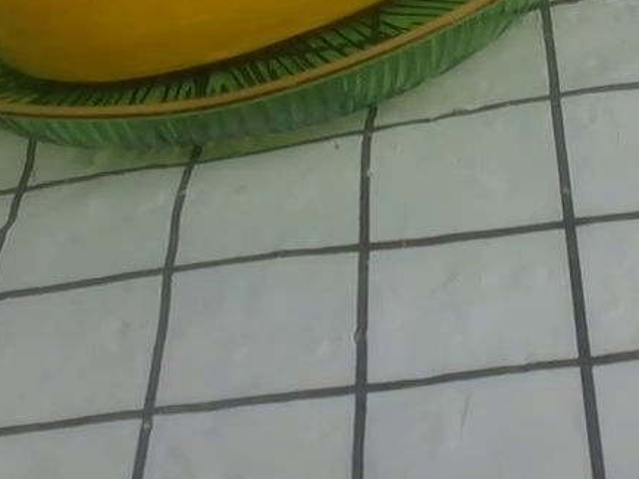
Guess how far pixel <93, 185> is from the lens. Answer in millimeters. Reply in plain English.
Measured from the camera, pixel <93, 185> is 354 millimeters away.
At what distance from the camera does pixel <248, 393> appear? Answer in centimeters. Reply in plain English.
Looking through the camera, pixel <248, 393> is about 29.3 centimeters away.
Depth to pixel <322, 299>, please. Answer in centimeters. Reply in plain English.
From the viewpoint of this photo, pixel <322, 299> is 30.6 centimeters away.
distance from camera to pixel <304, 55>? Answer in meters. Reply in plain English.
Pixel <304, 55> lies at roughly 0.369 meters from the camera.
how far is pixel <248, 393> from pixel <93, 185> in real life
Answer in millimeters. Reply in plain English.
The segment joining pixel <93, 185> and pixel <248, 393> has a length of 89 millimeters.
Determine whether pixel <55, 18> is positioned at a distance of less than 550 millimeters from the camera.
Yes.
